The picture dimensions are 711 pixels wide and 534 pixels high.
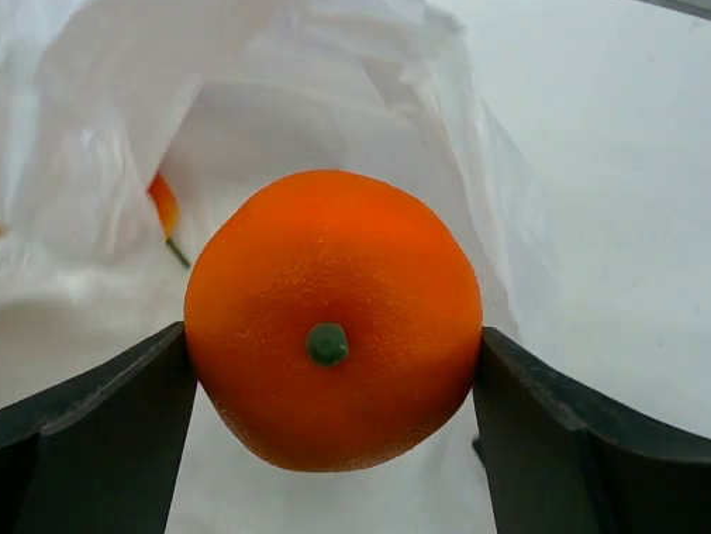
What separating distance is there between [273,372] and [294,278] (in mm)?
21

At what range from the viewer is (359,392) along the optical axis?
120 millimetres

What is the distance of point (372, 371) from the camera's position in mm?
120

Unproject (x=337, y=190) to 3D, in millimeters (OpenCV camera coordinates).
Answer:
(-4, -18, 128)

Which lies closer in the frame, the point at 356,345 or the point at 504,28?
the point at 356,345

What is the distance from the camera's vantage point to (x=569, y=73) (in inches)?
15.16

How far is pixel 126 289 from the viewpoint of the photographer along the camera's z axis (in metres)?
0.288

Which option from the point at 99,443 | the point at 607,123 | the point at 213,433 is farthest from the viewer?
the point at 607,123

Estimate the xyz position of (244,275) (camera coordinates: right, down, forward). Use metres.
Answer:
(-0.024, 0.002, 0.121)

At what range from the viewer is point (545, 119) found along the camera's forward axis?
0.377 m

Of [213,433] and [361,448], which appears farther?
[213,433]

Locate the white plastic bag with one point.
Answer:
(96, 96)

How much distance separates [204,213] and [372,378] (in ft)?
0.716

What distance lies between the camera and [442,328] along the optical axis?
0.404ft

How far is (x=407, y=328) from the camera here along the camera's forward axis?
0.395 ft

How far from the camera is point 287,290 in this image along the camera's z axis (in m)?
0.119

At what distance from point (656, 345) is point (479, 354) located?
0.296m

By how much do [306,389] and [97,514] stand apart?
0.151ft
